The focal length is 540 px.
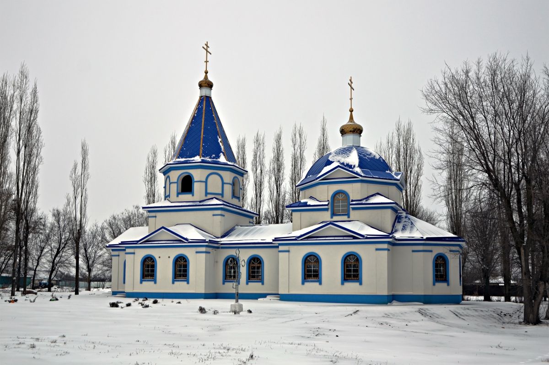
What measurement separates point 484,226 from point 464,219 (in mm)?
4609

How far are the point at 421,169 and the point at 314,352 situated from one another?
28.1 m

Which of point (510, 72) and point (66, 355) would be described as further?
point (510, 72)

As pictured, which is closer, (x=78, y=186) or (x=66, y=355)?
(x=66, y=355)

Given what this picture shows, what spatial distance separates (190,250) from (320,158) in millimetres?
8736

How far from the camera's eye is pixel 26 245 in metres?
37.1

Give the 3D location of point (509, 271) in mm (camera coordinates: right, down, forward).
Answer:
(10359, 3903, 23766)

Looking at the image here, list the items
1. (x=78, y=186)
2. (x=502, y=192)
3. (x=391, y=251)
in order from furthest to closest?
(x=78, y=186) > (x=391, y=251) > (x=502, y=192)

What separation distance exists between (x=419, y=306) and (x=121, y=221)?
4834 centimetres

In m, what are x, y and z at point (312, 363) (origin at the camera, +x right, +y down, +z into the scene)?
(0.68, 3.22, 9.60)

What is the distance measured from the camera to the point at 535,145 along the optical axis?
1933 cm

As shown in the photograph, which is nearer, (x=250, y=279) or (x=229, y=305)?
(x=229, y=305)

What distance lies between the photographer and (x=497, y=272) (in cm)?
4600

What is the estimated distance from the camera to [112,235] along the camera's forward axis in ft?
200

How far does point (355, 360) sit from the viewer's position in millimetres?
10117

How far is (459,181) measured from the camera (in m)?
34.1

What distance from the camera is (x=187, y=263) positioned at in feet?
92.4

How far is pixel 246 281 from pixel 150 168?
16.9m

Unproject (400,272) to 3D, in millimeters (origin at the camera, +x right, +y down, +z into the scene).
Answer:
(6051, 4331, 25969)

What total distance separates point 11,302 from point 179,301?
6926 millimetres

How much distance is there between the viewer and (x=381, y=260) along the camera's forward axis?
975 inches

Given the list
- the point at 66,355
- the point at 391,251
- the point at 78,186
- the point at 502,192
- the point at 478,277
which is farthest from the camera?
the point at 478,277

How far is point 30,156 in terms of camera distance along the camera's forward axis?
28062 millimetres
